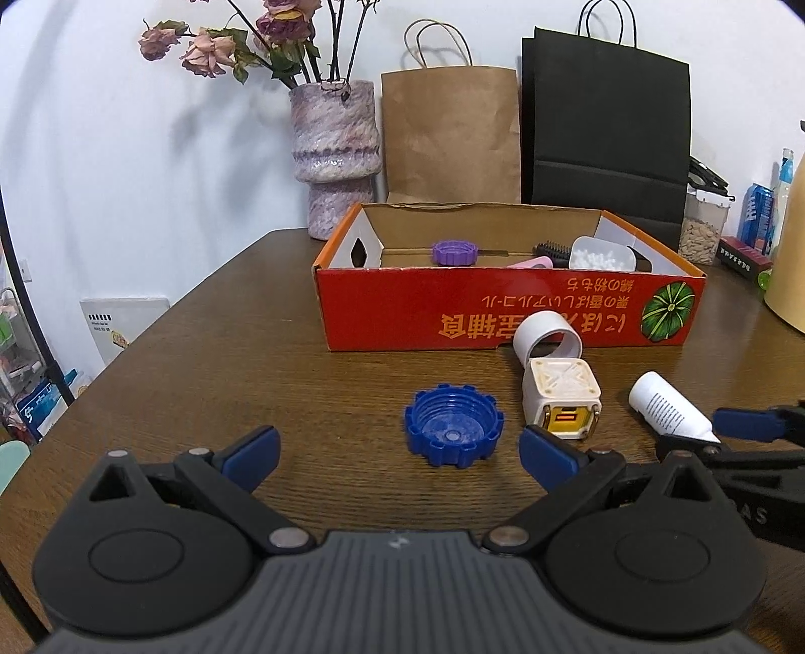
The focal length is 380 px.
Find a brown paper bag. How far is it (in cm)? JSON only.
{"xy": [451, 121], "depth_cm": 48.2}
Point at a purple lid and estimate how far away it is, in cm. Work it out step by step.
Position in the image: (448, 253)
Opposite edges: (432, 253), (478, 253)
Size in the image = 478 - 432 = 46 px
True size ~ 5.4 cm
Depth = focal length * true size / size in the image = 380 * 5.4 / 46 = 44.6 cm
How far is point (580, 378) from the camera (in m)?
0.204
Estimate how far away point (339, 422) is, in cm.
23.0
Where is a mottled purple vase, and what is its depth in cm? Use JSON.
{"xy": [336, 137], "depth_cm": 45.6}
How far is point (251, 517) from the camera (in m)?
0.064
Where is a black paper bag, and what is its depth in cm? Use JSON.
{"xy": [605, 109], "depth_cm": 39.4}
